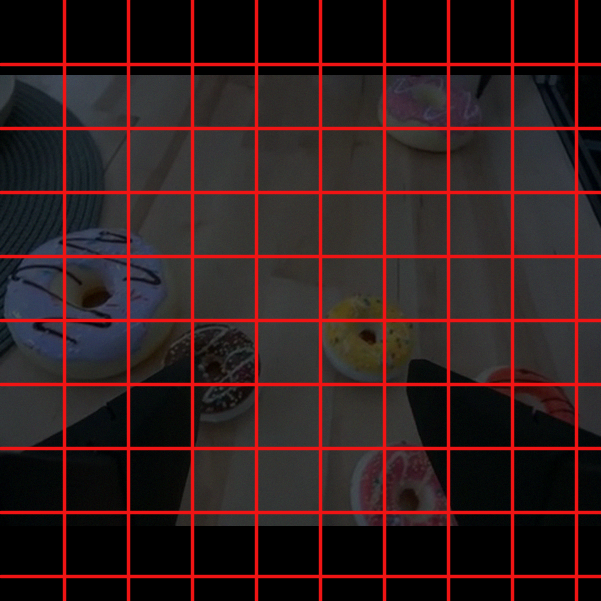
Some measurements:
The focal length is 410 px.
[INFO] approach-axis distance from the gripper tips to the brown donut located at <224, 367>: 71 mm.
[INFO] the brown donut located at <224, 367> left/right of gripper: Left.
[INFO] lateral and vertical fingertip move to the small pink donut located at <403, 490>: Right 45 mm, down 77 mm.
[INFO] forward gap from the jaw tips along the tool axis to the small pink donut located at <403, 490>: 38 mm.
